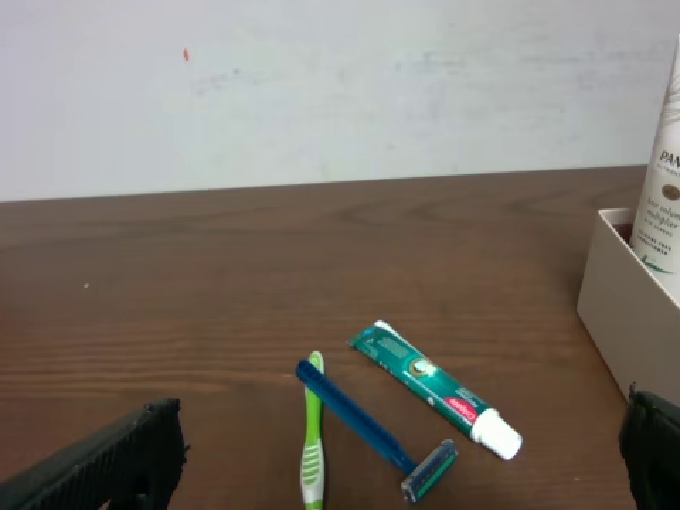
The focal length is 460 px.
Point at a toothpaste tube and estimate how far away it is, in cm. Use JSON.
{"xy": [381, 344], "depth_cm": 33.1}
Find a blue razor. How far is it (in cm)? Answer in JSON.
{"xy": [422, 473], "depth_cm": 24.7}
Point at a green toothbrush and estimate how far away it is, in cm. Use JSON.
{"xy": [312, 455], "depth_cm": 25.5}
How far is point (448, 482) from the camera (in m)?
0.255
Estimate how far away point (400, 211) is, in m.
0.535
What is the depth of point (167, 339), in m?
0.365
